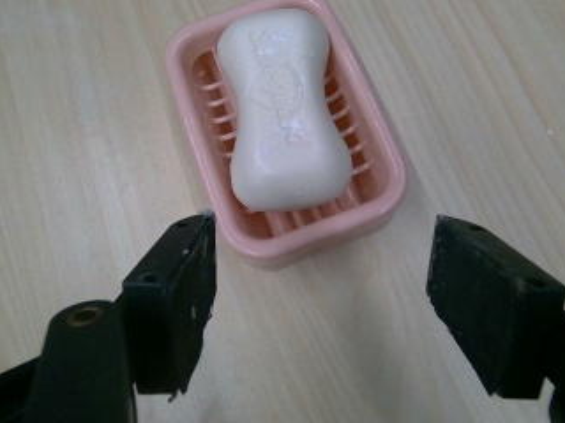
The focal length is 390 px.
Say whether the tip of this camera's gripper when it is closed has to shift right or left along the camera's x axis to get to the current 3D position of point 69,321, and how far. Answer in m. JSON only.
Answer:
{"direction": "left", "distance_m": 0.046}

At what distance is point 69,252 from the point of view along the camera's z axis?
198 mm

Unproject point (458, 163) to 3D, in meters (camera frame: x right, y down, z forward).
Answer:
(0.090, -0.025, 0.195)

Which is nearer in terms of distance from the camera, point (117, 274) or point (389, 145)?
point (389, 145)

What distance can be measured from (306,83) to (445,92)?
9.2cm

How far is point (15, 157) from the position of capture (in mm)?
212

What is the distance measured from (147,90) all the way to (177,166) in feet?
0.164

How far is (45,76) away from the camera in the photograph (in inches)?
8.76

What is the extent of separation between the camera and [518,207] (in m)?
0.188

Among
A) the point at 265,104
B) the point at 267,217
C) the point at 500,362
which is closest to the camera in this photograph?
the point at 500,362

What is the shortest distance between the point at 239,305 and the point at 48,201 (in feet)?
0.384

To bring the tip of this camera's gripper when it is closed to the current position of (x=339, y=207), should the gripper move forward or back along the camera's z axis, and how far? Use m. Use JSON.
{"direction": "forward", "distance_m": 0.062}

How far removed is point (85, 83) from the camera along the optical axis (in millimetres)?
220

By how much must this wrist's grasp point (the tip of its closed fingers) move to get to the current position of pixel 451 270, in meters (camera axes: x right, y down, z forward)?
(0.030, 0.007, -0.023)

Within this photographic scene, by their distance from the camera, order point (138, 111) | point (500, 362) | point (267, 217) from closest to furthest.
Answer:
point (500, 362), point (267, 217), point (138, 111)

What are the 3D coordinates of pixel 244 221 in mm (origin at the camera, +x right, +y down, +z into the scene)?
(-16, 4, 165)

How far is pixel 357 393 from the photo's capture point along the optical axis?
175 millimetres

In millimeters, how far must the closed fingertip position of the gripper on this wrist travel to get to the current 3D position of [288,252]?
50

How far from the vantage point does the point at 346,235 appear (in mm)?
170

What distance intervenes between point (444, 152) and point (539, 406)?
125 mm

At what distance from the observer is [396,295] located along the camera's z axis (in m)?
0.183

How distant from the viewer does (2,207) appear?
0.206m

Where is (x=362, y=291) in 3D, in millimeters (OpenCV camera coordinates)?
(39, 39, 184)

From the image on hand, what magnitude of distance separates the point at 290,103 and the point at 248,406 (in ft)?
0.448

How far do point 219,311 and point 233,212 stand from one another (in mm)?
54

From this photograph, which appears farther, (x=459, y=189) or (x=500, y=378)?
(x=459, y=189)

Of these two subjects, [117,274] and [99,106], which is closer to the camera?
[117,274]
